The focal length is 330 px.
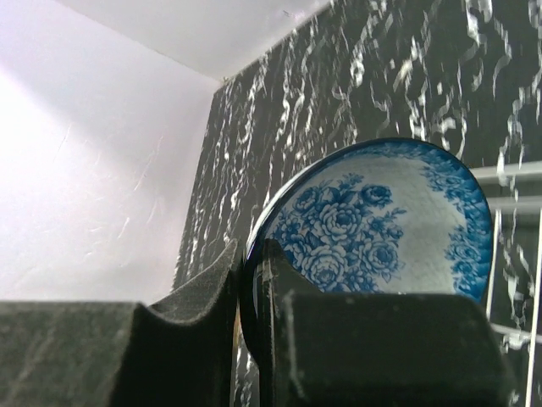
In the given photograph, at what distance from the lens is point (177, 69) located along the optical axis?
0.920 m

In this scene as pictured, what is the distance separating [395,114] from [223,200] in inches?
17.16

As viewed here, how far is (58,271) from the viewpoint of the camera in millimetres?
772

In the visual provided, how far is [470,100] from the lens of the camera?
0.328 metres

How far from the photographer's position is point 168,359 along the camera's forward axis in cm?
4.7

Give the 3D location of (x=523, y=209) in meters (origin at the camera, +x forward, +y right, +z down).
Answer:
(0.267, 0.204, 0.003)

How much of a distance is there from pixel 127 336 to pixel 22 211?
88.7cm

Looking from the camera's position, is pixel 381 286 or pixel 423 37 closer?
pixel 381 286

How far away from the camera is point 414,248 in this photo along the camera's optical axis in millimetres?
174

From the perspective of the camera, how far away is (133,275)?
861mm

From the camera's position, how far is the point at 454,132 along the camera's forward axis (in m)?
0.333

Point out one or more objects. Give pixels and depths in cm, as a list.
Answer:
- blue floral bowl (373,229): 17.3 cm
- dish rack (519,172): 27.7 cm

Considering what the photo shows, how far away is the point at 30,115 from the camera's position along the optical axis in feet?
2.440

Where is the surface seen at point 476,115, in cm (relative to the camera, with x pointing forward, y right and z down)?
(31.9, 19.8, -8.8)

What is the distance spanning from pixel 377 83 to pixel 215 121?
1.823 feet

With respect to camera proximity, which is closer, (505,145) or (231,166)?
(505,145)

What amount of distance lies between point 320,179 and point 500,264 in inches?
8.43

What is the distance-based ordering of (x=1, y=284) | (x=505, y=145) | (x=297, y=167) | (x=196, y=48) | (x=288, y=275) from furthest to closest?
1. (x=196, y=48)
2. (x=1, y=284)
3. (x=297, y=167)
4. (x=505, y=145)
5. (x=288, y=275)
